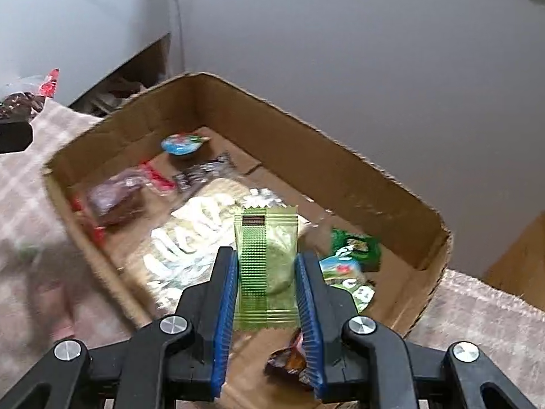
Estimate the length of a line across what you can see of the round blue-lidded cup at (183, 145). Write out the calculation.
Real span ≈ 3.9 cm
Edge pixels: (161, 147), (205, 144)
Span in pixels = √((205 − 161)² + (147 − 144)²) = 44 px
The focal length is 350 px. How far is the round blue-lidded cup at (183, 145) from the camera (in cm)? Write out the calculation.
Depth = focal length × real span / span in pixels = 350 × 3.9 / 44 = 31.0 cm
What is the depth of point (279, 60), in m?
0.688
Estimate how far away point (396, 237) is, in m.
0.236
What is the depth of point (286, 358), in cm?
18.6
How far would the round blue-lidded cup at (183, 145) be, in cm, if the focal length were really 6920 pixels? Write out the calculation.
Depth = focal length × real span / span in pixels = 6920 × 3.9 / 44 = 613.4 cm
